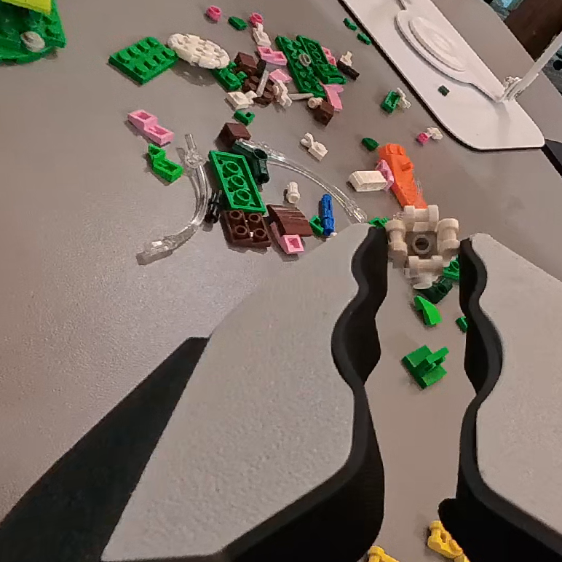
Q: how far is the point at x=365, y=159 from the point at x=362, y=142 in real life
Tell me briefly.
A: Between the point at x=362, y=142 and the point at x=365, y=159, the distance is 1.6 cm.
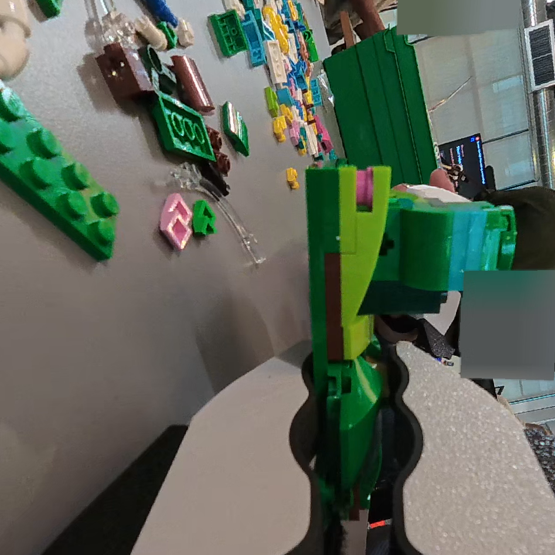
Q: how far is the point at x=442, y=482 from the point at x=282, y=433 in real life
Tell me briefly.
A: Between the point at x=282, y=433 and the point at x=442, y=482, the distance is 3.2 cm.
